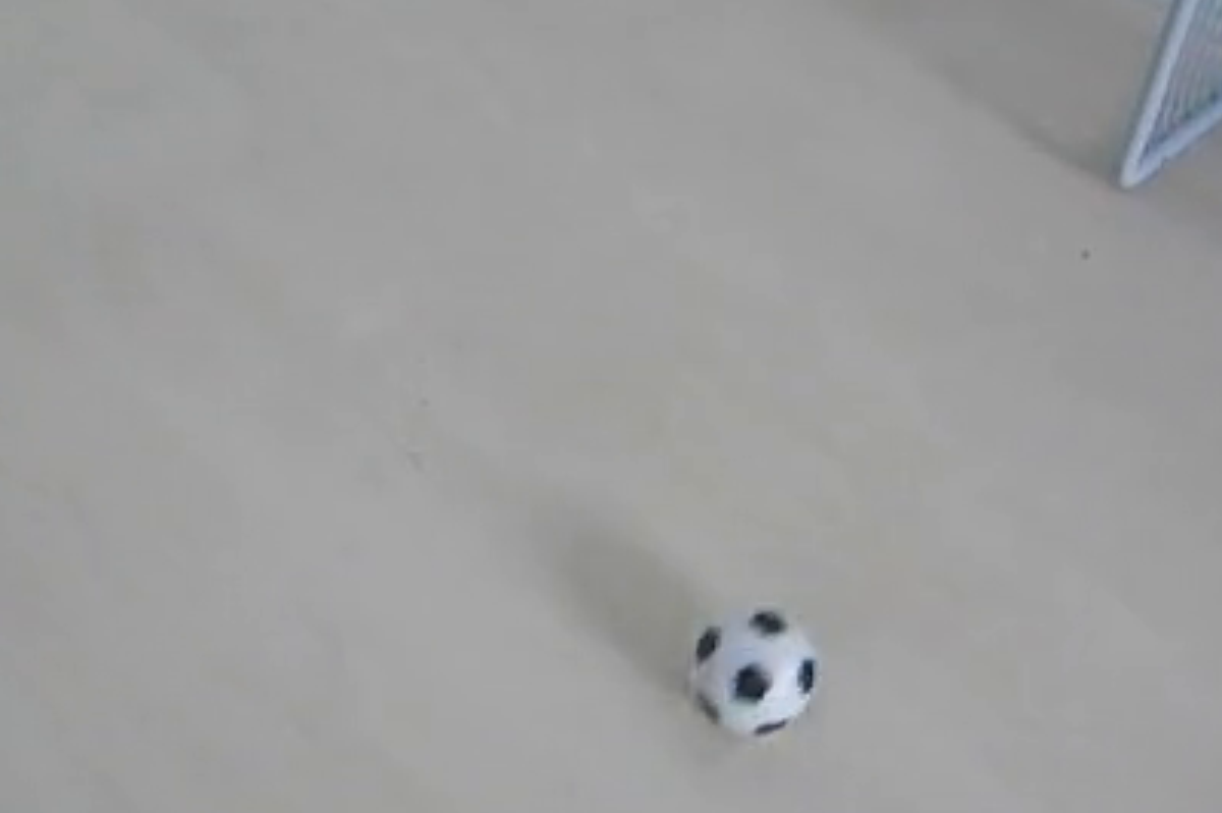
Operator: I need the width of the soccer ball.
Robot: 35 mm
